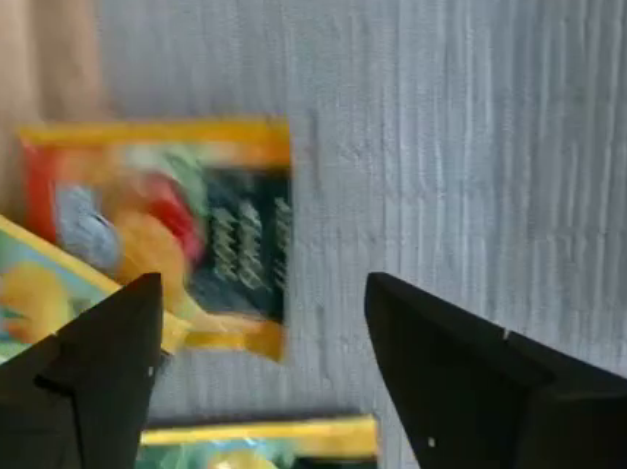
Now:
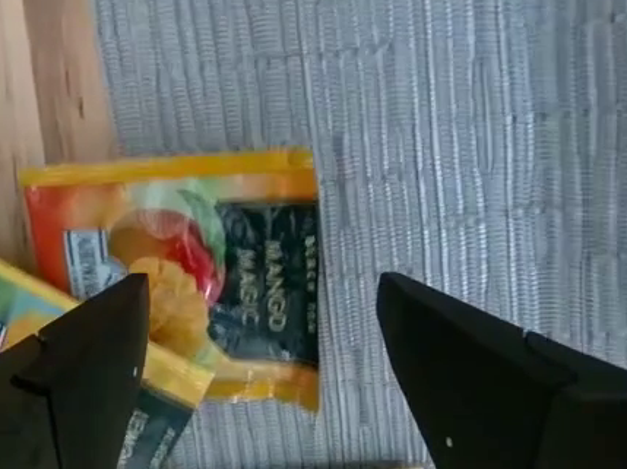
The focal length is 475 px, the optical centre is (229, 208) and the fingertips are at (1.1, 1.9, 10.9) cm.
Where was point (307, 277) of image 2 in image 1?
[279, 240]
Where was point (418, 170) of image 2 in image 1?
[384, 147]
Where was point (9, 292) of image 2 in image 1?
[1, 242]
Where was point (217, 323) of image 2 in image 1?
[196, 280]
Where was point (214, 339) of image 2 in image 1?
[192, 294]
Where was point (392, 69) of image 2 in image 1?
[366, 53]
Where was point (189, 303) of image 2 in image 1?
[170, 258]
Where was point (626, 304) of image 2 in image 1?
[563, 281]
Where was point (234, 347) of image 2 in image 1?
[210, 302]
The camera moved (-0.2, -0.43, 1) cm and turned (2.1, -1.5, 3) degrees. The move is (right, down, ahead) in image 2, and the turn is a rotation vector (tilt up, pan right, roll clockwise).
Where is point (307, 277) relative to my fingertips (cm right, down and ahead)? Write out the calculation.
Match in image 1: (279, 240)
Lens distortion: small
Corrected for the turn = (279, 240) rotated by (-2.1, 1.5, -3) degrees = (294, 255)
Parallax in y = 255 - 277 = -22 px
Pixels from centre = 255 - 208 = 47 px
Depth = (focal length · move down - pixels from centre · move ahead) / parallax = (475 · (-0.43) - 47 · 1) / (-22) = (-204.25 - 47) / (-22) = -251.25 / (-22) = 11.4 cm
Right of the camera = (x - centre x) · depth / focal length = (307 - 229) · 11.4 / 475 = 1.9 cm
Down from the camera = (y - centre y) · depth / focal length = (277 - 208) · 11.4 / 475 = 1.7 cm
From the fingertips = (right, down, depth) - fingertips = (1.9, 1.7, 11.4) - (1.1, 1.9, 10.9) = (0.8, -0.2, 0.5) cm
If I closed now, would that point be between the fingertips? maybe
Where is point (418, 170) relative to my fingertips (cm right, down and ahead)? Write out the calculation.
Match in image 1: (384, 147)
Lens distortion: small
Corrected for the turn = (384, 147) rotated by (-2.1, 1.5, -3) degrees = (394, 156)
Parallax in x = 394 - 418 = -24 px
Pixels from centre = 394 - 229 = 165 px
Depth = (focal length · move right - pixels from centre · move ahead) / parallax = (475 · (-0.2) - 165 · 1) / (-24) = (-95 - 165) / (-24) = -260 / (-24) = 10.8 cm
Right of the camera = (x - centre x) · depth / focal length = (418 - 229) · 10.8 / 475 = 4.3 cm
Down from the camera = (y - centre y) · depth / focal length = (170 - 208) · 10.8 / 475 = -0.9 cm
From the fingertips = (right, down, depth) - fingertips = (4.3, -0.9, 10.8) - (1.1, 1.9, 10.9) = (3.2, -2.8, -0.1) cm
If I closed now, would that point be between the fingertips? no
